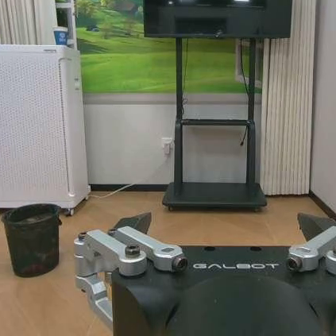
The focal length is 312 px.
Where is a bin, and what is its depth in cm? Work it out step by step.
Pixel: (33, 238)
Opposite edges: (29, 204), (42, 274)
Size in the image = sqrt((42 - 29)^2 + (274 - 204)^2) = 71 px
Real size: about 32.3 cm
Distance from the camera = focal length * real size / size in the image = 312 * 32.3 / 71 = 141.9 cm
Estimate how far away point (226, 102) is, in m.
2.35
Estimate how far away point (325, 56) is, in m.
2.06
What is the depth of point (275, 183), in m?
2.33
